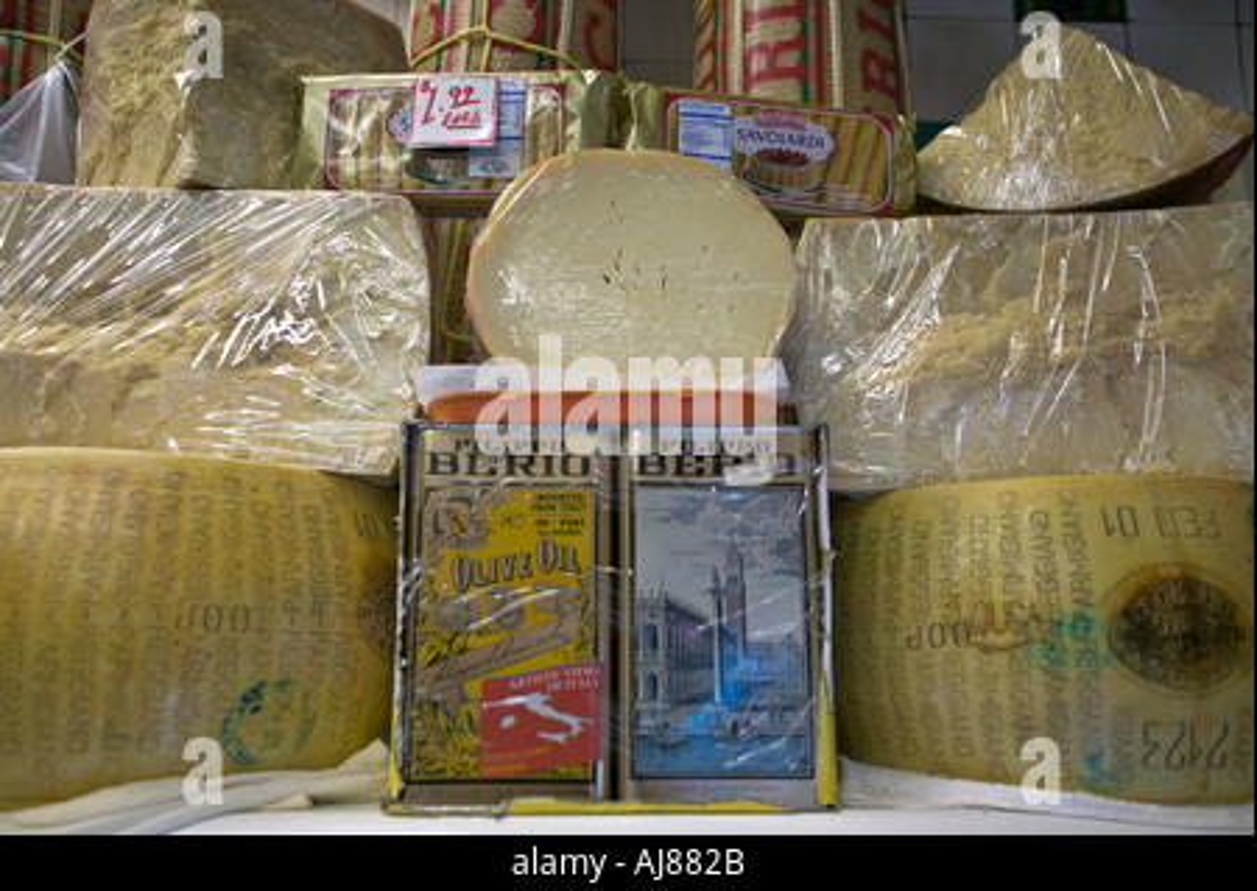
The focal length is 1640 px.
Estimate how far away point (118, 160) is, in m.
1.396
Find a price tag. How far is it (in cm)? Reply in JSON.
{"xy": [453, 113], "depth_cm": 140.7}
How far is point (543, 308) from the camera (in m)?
1.258
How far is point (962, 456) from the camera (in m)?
1.236
